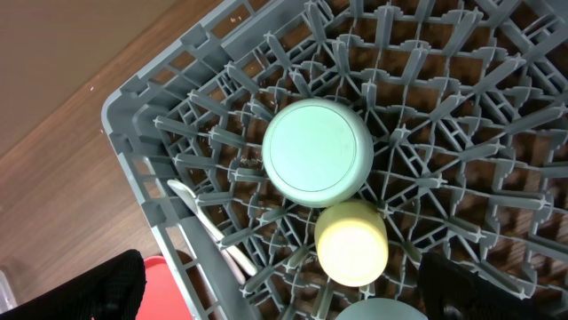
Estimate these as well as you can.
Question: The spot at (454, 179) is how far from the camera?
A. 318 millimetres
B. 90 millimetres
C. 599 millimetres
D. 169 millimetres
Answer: A

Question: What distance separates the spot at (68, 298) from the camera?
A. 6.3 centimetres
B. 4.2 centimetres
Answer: A

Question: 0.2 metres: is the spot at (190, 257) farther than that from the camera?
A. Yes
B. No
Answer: A

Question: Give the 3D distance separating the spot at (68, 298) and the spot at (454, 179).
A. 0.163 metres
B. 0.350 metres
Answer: B

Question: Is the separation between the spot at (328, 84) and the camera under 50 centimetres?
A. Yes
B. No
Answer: A

